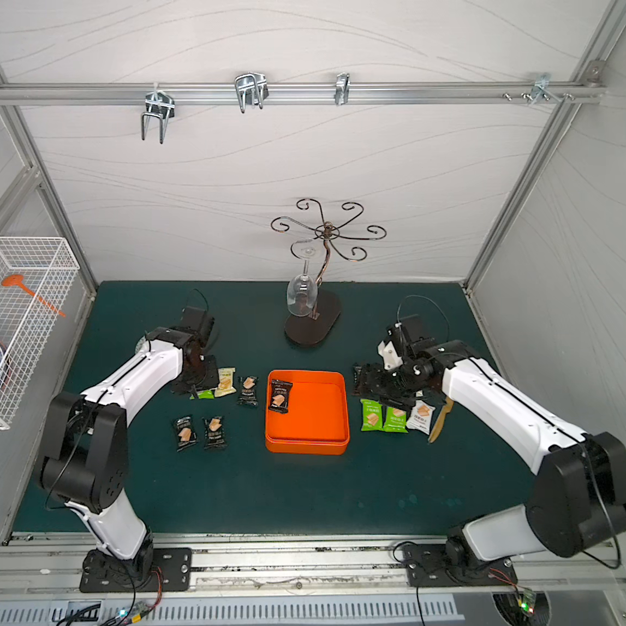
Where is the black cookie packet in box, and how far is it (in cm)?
(186, 436), 90.4 cm
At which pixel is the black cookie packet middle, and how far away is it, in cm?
(214, 440), 90.3 cm
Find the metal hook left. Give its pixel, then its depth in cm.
(158, 104), 79.7 cm
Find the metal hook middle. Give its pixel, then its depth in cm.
(251, 89), 78.5 cm
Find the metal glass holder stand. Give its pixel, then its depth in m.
(326, 311), 1.144 m
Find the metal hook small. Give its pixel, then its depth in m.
(343, 88), 0.805 m
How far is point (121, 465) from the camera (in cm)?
49.8
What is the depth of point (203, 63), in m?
0.801
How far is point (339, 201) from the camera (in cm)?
97.0
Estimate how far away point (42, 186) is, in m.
0.970
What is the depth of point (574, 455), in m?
0.459
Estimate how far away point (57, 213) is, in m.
1.035
